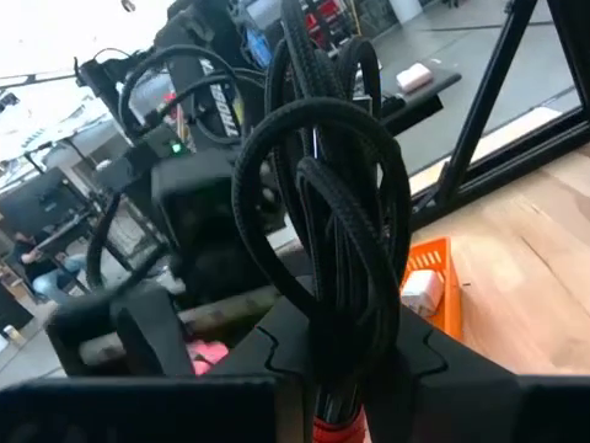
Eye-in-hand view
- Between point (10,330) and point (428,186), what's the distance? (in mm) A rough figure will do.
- 5413 millimeters
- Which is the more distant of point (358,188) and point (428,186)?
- point (428,186)
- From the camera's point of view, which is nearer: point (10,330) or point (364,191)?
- point (364,191)
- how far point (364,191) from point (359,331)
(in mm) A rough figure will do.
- 29 millimeters
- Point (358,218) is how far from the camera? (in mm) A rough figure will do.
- 70 millimeters
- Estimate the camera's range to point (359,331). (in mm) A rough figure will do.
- 81 millimeters
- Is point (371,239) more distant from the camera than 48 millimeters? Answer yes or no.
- yes
